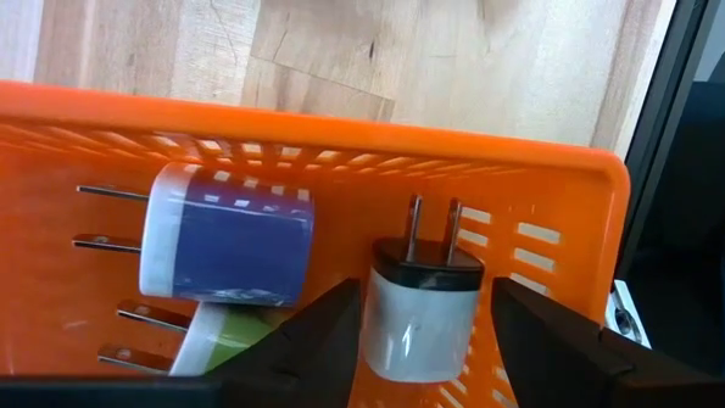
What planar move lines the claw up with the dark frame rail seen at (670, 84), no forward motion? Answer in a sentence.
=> The gripper is lined up with the dark frame rail seen at (670, 84) once it moves 9.8 centimetres right and 5.4 centimetres up.
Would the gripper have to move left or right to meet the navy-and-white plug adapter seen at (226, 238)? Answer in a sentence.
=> Relative to the end effector, the navy-and-white plug adapter seen at (226, 238) falls on the left.
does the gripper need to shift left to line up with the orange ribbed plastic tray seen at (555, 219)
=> No
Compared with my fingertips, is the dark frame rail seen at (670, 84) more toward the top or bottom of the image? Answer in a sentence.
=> The dark frame rail seen at (670, 84) is closer to the top edge than the fingertips.
